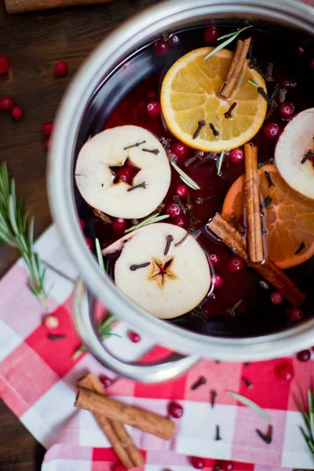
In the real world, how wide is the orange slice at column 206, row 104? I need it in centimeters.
It measures about 7.7 cm.
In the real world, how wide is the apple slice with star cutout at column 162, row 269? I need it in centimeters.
It measures about 7.2 cm.
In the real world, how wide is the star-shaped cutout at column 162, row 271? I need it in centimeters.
It measures about 2.2 cm.
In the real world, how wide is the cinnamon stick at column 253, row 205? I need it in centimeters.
It measures about 0.9 cm.
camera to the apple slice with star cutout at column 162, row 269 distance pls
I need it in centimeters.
Around 48.6 cm.
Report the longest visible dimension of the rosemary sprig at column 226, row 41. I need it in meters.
I'd guess 0.041 m.
